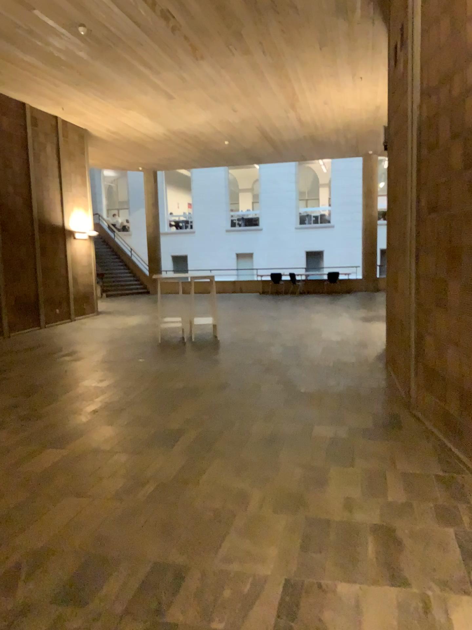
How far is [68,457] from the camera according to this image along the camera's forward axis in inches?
161

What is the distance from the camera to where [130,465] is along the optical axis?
154 inches

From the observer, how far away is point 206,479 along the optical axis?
3625mm

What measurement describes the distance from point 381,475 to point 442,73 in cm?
294

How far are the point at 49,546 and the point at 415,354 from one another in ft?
11.1

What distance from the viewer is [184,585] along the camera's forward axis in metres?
2.49

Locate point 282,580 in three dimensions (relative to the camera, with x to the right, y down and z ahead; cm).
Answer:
(22, 128, 252)

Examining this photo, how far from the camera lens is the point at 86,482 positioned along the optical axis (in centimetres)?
365

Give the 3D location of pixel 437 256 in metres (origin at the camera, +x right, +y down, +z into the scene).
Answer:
(1.61, -0.46, 4.22)

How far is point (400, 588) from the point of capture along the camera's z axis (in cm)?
243

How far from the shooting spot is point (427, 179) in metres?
4.24

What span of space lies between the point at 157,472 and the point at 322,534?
1.36 m

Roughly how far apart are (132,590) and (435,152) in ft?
12.0

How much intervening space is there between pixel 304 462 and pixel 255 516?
880 mm

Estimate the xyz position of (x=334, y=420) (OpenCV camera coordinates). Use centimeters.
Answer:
(89, 98, 480)

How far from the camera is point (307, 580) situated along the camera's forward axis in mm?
2508

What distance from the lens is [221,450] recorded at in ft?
13.6
